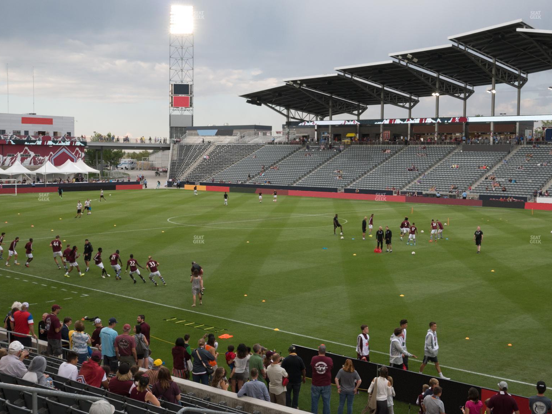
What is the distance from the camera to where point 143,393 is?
10109 mm

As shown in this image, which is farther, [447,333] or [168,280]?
[168,280]

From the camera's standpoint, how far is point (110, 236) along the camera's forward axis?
38.3 meters

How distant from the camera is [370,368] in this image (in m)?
13.8

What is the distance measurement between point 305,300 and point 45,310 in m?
9.15

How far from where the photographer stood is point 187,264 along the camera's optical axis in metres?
29.5

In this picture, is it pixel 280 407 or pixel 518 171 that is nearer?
pixel 280 407

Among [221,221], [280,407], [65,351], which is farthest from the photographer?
[221,221]

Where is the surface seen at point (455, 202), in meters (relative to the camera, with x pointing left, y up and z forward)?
(-18.24, 0.41, 62.22)

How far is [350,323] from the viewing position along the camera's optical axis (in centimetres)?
1973

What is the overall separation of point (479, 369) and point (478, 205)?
156 ft

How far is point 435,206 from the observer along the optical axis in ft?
197

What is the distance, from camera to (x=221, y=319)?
20.3 metres

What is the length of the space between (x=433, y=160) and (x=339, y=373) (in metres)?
69.2

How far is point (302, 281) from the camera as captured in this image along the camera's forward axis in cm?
2566

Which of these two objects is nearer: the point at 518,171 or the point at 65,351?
the point at 65,351

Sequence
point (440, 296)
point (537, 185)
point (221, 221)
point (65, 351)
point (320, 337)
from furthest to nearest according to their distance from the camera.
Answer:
point (537, 185) → point (221, 221) → point (440, 296) → point (320, 337) → point (65, 351)

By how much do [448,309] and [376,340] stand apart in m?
4.44

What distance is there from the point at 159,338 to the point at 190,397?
721cm

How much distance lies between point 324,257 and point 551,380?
16.8 meters

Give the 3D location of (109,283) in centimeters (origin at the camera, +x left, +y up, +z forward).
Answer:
(690, -317, 2558)

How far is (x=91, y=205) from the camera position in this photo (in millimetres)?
59914

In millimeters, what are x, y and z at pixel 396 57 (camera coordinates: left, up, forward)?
(-13919, 17291, 70625)
